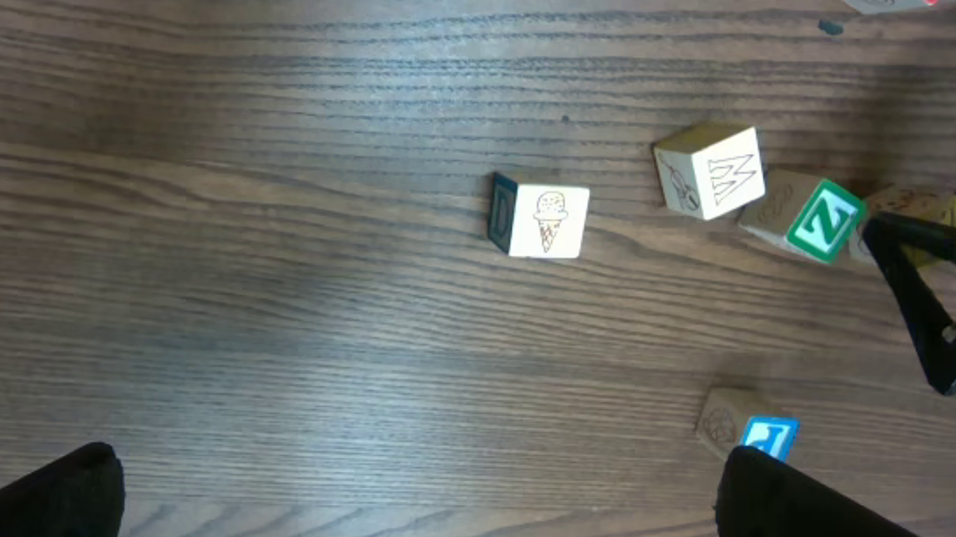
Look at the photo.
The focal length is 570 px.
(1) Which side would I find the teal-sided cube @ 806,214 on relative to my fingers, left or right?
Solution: right
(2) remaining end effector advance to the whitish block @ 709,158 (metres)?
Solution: 0.155 metres
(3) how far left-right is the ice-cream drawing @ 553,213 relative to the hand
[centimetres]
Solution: right: 5.6 centimetres
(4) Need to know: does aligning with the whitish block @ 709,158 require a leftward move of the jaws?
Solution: no
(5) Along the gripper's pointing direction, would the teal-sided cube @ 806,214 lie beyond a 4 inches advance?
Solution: yes
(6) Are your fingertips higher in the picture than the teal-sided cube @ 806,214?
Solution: no
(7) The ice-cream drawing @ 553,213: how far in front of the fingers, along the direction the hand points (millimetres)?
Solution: 141 millimetres
